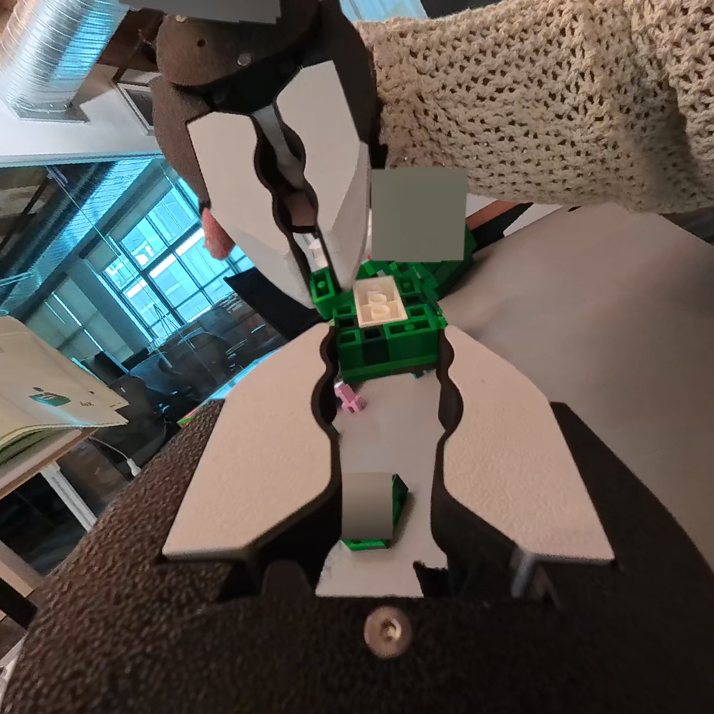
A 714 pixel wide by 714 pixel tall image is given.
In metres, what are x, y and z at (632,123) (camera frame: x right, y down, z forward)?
(0.166, -0.140, 0.224)

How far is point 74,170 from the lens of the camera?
4075 mm

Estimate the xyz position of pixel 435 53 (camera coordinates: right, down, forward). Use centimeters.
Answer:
(4.6, -17.5, 22.4)

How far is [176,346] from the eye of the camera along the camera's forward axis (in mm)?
4030

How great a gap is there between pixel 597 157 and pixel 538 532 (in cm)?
26.0

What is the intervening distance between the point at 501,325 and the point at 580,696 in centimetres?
44.4

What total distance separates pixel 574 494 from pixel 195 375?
4.04 m

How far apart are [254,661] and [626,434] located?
235mm

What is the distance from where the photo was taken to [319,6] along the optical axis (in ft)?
0.52

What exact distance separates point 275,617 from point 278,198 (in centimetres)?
13.8

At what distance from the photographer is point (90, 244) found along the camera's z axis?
17.101 feet

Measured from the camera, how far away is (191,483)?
0.248 feet

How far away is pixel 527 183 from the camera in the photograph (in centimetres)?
25.3

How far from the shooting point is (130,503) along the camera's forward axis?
0.07 m

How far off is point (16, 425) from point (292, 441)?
1.332 feet

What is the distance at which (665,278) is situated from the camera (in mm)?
331

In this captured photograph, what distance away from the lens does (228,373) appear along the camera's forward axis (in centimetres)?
385.2

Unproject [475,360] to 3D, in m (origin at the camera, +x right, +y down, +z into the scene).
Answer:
(0.033, 0.001, 0.106)
